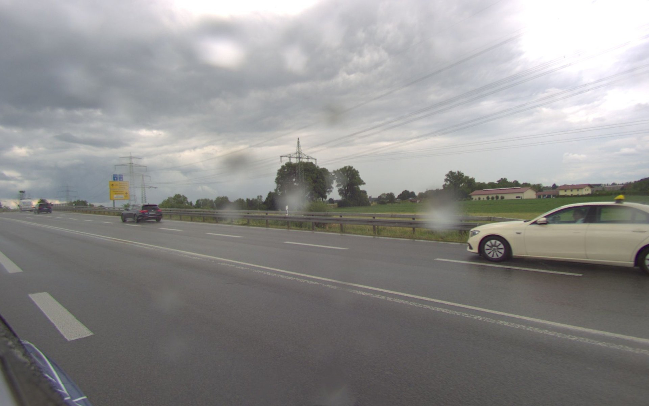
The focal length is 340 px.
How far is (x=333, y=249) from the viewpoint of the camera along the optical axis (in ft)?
35.7

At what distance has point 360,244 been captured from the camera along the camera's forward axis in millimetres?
11912

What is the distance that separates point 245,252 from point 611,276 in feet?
29.6

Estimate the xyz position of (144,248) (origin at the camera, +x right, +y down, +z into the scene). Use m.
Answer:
(-6.19, 1.60, 11.96)

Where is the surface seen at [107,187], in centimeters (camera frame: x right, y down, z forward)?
(-2804, -184, 4475)

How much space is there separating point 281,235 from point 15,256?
919 centimetres

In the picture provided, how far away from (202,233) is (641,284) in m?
16.3

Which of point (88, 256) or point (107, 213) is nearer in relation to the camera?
point (88, 256)

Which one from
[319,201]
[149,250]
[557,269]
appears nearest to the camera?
[557,269]

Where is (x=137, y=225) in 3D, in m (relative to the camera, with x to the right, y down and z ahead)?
(-13.77, 1.71, 25.46)

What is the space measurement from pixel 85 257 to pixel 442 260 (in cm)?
1014

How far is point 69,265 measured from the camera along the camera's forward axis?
882 centimetres

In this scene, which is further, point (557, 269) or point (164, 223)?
point (164, 223)

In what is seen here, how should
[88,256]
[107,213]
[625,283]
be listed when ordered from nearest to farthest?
[625,283], [88,256], [107,213]

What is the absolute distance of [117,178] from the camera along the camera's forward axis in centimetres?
4590

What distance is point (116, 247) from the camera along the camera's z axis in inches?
497

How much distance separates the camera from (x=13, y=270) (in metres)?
8.19

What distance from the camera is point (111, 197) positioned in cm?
4525

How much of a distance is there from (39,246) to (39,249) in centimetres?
137

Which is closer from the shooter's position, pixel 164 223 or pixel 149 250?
pixel 149 250

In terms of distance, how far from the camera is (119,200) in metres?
45.9

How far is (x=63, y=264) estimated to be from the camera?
8.95 metres

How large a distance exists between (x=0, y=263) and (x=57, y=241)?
6366 mm
